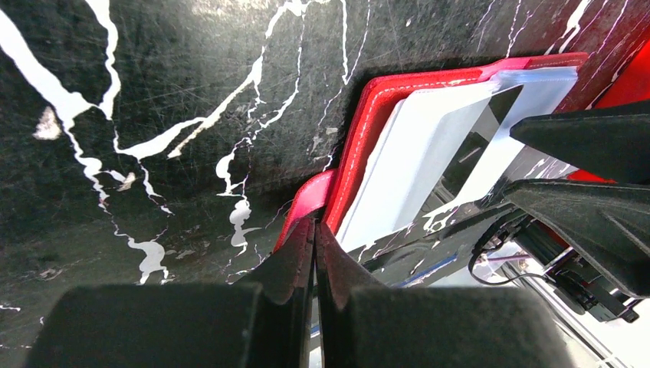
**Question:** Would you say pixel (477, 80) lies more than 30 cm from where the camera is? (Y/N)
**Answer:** N.

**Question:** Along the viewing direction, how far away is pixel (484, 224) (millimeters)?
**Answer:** 377 mm.

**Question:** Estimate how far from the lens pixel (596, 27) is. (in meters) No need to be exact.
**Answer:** 0.18 m.

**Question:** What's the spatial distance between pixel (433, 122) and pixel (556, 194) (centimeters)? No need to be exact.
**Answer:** 7 cm.

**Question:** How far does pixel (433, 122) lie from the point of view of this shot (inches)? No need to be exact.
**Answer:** 5 in.

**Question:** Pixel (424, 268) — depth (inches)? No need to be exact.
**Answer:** 15 in.

